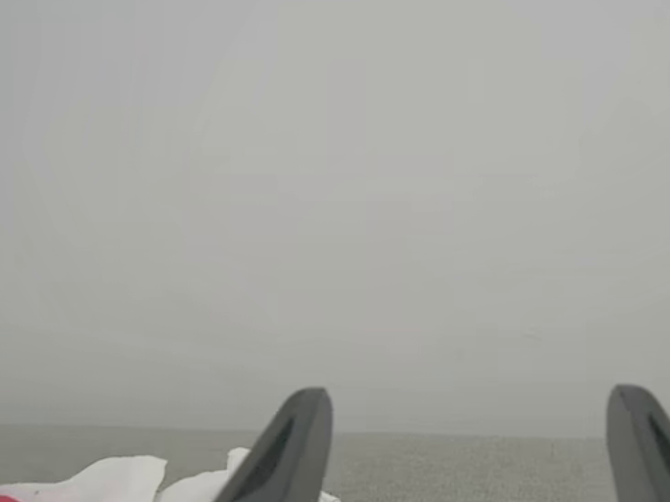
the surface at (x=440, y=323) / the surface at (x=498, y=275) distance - 3 inches.
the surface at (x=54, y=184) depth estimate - 28 inches.
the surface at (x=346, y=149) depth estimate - 25 inches.
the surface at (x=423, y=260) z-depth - 25 inches.
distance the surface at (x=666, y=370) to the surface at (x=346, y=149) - 14 inches.
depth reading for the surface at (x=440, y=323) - 25 inches.
